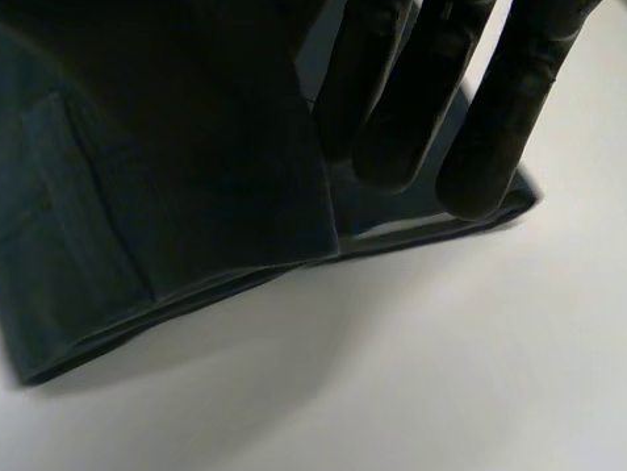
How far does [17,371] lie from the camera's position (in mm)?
179

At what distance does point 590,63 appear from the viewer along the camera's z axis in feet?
1.646

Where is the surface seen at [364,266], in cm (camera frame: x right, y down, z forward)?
(2.4, 1.4, 24.6)

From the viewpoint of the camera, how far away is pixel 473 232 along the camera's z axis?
291 mm

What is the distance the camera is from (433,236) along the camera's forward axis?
0.271 m

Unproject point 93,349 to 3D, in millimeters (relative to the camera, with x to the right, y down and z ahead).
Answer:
(-78, 40, 186)

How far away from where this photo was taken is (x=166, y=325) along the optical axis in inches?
7.98

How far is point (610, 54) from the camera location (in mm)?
530

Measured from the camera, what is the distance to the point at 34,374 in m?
0.179

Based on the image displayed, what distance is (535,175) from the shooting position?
367mm

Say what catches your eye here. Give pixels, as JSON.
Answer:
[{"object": "shorts", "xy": [147, 157]}]
